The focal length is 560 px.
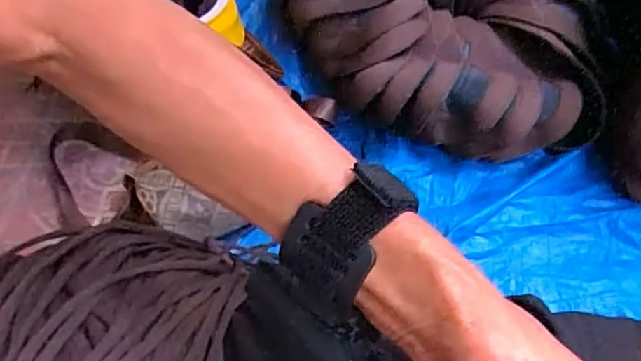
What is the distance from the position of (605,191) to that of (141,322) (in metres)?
0.626

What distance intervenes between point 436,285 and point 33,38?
170 millimetres

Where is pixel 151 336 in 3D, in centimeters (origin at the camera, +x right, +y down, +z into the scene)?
(-8.9, 8.4, 31.5)

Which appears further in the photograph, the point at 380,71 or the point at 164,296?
the point at 380,71

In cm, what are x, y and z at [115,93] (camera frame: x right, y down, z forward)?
(-7.7, -3.3, 22.7)

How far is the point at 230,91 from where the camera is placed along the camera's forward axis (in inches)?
8.34

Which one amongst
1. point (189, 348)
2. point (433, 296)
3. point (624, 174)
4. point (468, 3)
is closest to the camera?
point (433, 296)

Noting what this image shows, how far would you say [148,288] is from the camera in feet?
1.104

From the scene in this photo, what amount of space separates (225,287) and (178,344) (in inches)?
2.13

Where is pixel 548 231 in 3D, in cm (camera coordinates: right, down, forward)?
(30.1, 6.8, 71.3)

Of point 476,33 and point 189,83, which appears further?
point 476,33

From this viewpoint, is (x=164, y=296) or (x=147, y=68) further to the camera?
(x=164, y=296)

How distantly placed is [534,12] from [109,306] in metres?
0.648

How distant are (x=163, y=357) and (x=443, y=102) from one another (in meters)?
0.524

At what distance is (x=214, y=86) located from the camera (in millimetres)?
212

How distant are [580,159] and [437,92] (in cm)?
21.8

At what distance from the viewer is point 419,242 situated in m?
0.194

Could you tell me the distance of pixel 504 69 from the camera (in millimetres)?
726

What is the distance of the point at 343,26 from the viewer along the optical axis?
812mm

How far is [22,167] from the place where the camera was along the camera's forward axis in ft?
2.818

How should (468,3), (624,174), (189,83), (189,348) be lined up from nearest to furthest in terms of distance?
1. (189,83)
2. (189,348)
3. (624,174)
4. (468,3)

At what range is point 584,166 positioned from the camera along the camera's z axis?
72.9cm

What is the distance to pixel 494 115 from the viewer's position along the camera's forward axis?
71.6 cm
